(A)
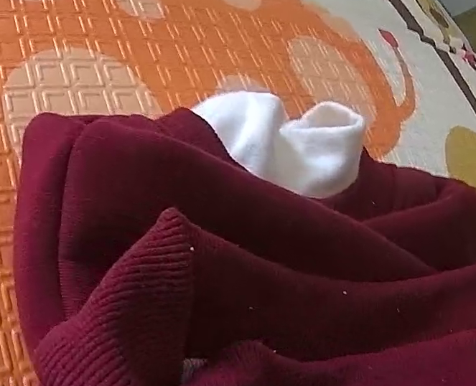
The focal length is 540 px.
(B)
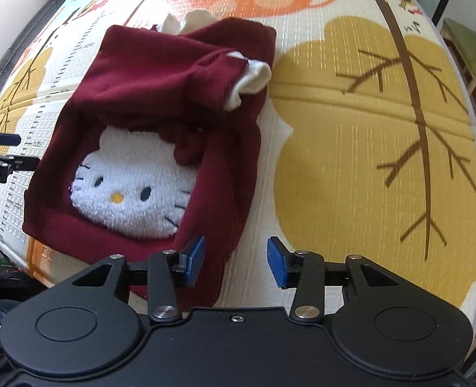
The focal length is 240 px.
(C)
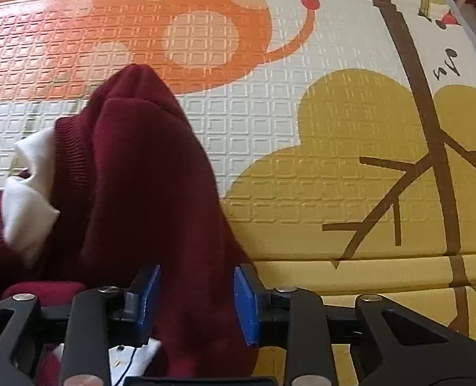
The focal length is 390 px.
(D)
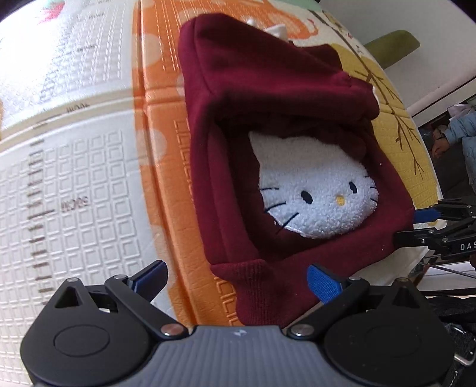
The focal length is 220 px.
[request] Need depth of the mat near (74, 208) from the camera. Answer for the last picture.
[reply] 15.1 centimetres
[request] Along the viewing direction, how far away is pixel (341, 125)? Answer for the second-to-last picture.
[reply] 31.7 centimetres
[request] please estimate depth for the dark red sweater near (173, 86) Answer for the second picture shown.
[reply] 19.9 centimetres
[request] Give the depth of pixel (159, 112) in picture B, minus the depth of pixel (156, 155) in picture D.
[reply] 3.2 centimetres
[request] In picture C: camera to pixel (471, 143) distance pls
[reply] 32.4 centimetres
